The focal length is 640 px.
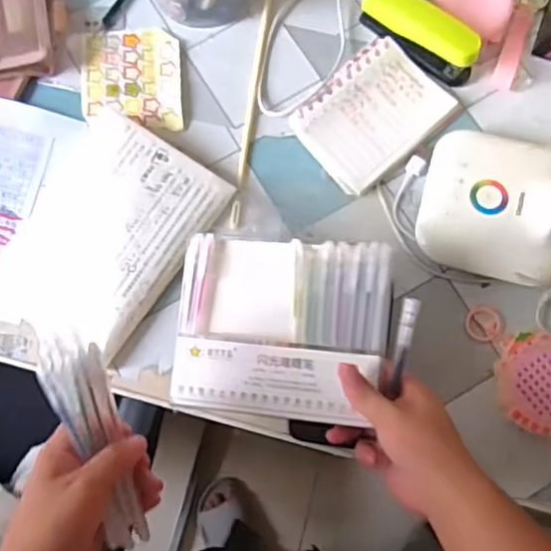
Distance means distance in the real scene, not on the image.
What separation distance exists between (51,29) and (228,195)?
0.813 feet

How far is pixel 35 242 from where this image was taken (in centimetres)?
59.8

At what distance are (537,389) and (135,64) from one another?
1.617 feet

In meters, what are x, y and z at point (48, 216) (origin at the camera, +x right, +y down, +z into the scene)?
(-0.216, -0.056, 0.604)

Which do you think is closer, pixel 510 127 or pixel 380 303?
pixel 380 303

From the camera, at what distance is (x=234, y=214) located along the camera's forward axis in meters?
0.61

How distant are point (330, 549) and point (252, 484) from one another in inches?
7.71

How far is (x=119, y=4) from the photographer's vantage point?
661mm

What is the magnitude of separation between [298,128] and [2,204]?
0.961 feet

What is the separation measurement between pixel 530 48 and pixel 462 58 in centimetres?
9.8

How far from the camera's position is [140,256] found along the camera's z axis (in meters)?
0.58

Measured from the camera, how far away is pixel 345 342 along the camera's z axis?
0.51m

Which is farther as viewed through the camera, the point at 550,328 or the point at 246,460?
the point at 246,460

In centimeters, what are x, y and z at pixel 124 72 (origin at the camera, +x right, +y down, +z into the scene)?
(-15.3, -20.5, 65.0)

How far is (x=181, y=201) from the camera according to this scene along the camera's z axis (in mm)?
597

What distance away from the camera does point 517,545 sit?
403 millimetres

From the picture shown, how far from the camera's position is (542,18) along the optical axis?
26.28 inches

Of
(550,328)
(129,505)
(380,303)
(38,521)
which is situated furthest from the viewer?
(550,328)

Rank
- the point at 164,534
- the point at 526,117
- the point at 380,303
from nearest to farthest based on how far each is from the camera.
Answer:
1. the point at 380,303
2. the point at 526,117
3. the point at 164,534

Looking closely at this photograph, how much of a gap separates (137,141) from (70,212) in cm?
9.2

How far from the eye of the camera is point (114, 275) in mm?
576

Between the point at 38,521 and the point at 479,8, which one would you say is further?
the point at 479,8

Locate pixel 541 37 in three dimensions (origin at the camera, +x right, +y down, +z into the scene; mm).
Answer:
(269, -240, 665)
